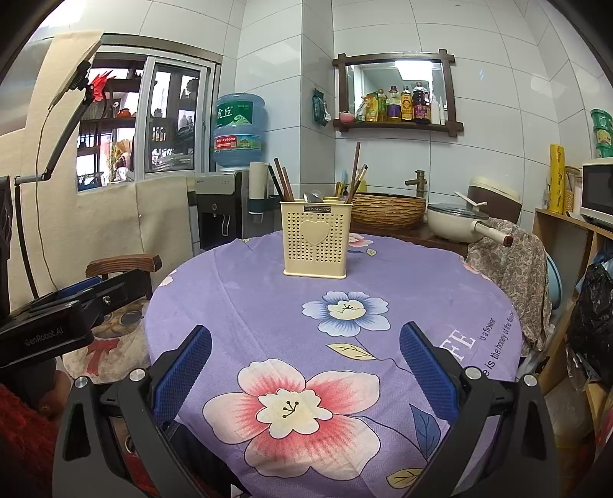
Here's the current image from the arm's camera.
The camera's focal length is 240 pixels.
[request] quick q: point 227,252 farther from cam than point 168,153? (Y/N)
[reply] N.
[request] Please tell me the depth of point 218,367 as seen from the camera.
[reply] Point 218,367 sits about 24cm away.
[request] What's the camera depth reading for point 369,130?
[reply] Depth: 124cm.
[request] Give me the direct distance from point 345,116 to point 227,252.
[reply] The distance is about 109cm.
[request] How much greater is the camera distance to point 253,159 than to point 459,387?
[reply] Point 253,159 is farther by 103cm.
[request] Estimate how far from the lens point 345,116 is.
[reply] 119cm, roughly.
